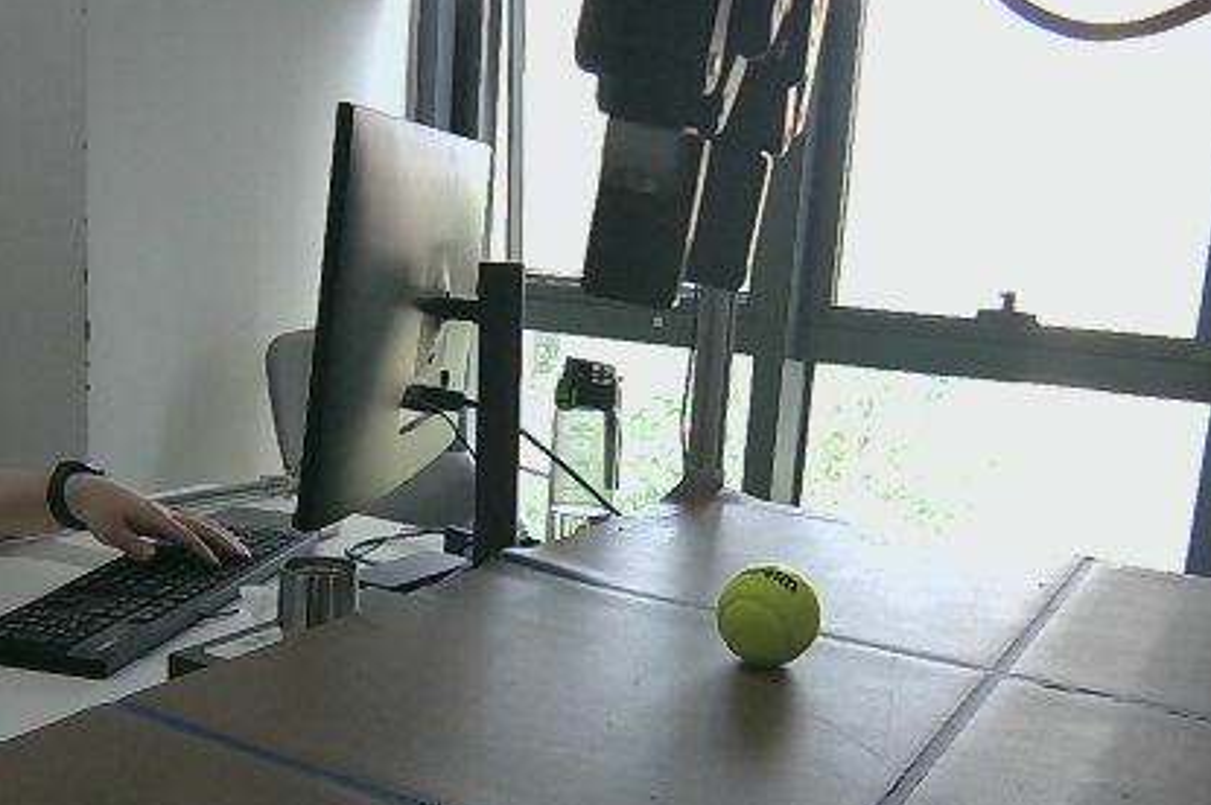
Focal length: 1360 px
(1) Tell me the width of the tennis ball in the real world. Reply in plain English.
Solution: 2.6 inches or so.
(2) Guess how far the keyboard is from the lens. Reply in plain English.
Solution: Looks like 46.8 inches.
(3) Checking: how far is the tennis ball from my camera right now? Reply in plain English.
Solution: Maybe 33.9 inches.
